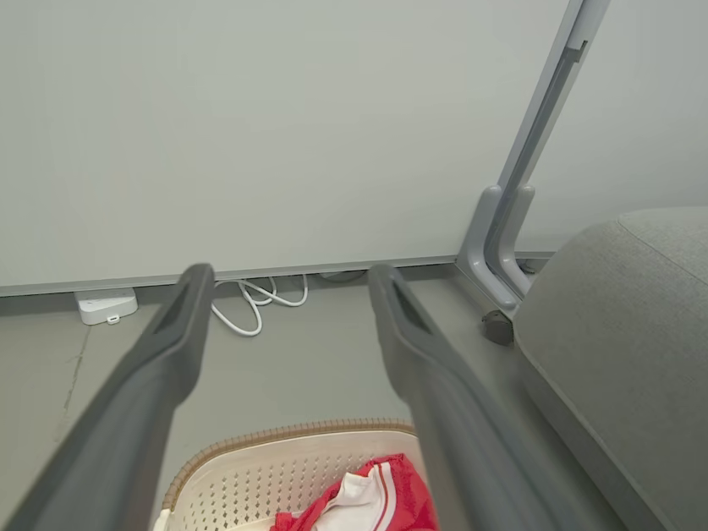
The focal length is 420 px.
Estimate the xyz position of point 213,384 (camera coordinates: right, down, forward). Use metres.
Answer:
(-0.216, 0.184, 0.625)

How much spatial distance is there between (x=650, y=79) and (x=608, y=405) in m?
0.613

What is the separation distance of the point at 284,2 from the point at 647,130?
758mm

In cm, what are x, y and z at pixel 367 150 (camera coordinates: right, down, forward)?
(2.2, -18.8, 67.2)

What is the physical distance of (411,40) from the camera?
58.6cm

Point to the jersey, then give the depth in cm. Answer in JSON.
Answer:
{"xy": [367, 509], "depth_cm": 46.3}

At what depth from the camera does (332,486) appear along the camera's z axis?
1.502 feet

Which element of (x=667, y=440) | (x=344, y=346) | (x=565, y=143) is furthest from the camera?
(x=565, y=143)

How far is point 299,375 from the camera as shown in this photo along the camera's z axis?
673 mm

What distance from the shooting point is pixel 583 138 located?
818 mm

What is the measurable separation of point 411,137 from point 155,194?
417 millimetres

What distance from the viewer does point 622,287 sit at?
1.656 feet

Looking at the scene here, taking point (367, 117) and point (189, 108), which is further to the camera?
point (367, 117)

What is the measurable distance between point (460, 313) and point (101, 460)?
860 millimetres

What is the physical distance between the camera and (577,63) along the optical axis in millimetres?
707

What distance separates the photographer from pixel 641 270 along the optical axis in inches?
19.46

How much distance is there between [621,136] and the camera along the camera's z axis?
846 millimetres

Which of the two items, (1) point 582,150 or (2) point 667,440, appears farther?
(1) point 582,150
